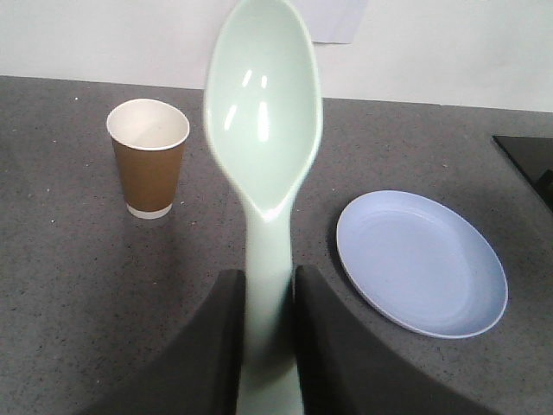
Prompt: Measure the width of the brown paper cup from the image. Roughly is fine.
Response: Width-wise, the brown paper cup comes in at 0.08 m.

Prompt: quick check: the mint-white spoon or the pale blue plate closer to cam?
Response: The mint-white spoon and the pale blue plate differ in depth, and the closer of them is the mint-white spoon.

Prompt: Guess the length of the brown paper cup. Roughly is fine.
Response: The length of the brown paper cup is about 0.14 m.

